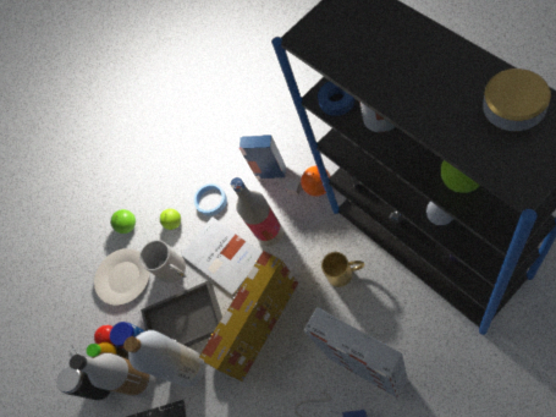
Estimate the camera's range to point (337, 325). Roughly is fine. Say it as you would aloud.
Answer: one hundred eight centimetres
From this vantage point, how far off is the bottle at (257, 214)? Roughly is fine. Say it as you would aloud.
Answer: one hundred thirty-five centimetres
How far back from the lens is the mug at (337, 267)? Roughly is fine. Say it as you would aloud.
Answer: one hundred forty-five centimetres
